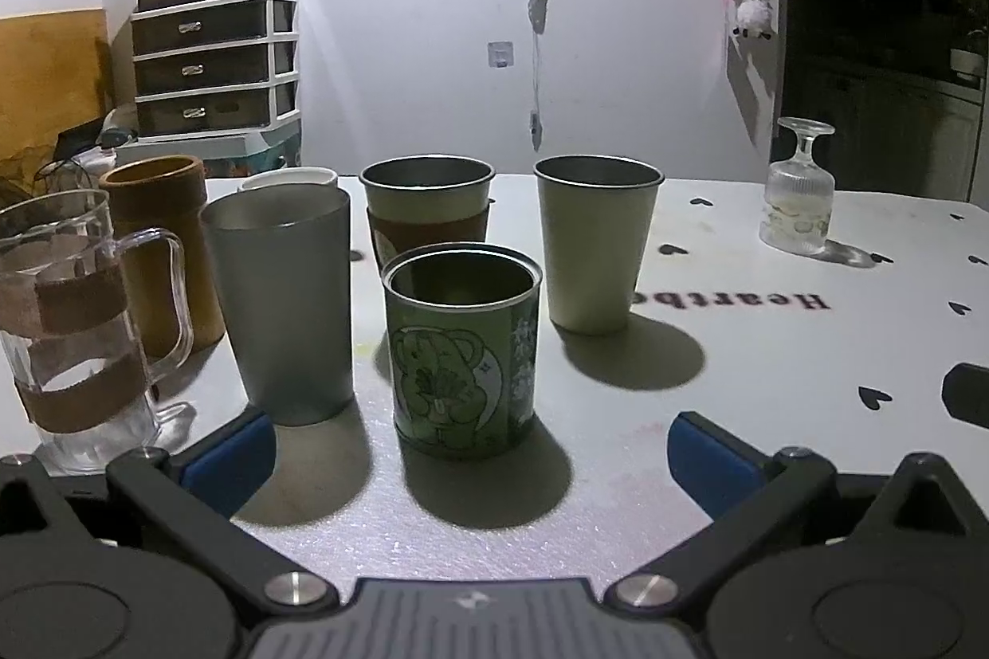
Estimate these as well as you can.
Before the grasp: does the green patterned tin cup @ column 479, row 413 fit within a 20 cm grip aperture?
Answer:
Yes.
What's the camera's distance to the grey tumbler @ column 280, row 241?
Answer:
24.3 cm.
Report the depth value at the brown cup @ column 164, row 190.
Answer:
30.9 cm.
Guess how far the green patterned tin cup @ column 479, row 413 is from the lens.
Answer:
26.0 cm.
